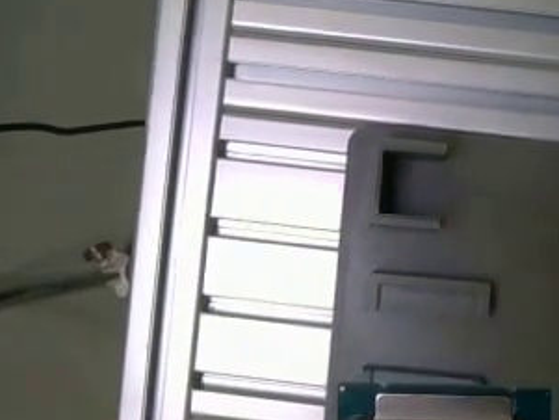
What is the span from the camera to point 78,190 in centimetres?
129.7

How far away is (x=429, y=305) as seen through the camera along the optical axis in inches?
13.68

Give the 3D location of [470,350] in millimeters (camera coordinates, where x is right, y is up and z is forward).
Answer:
(94, -69, 349)

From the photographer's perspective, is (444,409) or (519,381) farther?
(519,381)

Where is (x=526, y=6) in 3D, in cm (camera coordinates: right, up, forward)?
(12.2, 10.1, 35.4)

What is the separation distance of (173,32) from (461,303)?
196 millimetres

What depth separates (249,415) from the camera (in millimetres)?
377

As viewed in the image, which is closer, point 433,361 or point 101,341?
point 433,361

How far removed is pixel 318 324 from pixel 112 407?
1.000 metres

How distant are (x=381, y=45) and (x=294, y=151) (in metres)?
0.068

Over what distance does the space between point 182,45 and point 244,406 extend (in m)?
0.185

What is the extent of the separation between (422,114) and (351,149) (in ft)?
0.129

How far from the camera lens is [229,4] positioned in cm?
38.1

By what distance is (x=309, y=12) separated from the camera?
37.4 centimetres

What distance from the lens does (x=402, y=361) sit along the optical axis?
35.4cm

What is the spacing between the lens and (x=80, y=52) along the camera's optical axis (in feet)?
4.281

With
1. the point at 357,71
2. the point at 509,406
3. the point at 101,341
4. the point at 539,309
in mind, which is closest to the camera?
the point at 509,406

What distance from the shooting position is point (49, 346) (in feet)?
4.263

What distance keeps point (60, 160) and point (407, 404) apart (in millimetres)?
1221

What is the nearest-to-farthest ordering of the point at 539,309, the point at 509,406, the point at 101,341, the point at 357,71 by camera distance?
1. the point at 509,406
2. the point at 539,309
3. the point at 357,71
4. the point at 101,341

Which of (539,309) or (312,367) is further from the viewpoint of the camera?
(312,367)

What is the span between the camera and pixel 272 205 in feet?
1.233

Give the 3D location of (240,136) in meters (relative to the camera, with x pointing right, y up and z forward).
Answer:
(-0.018, 0.036, 0.379)
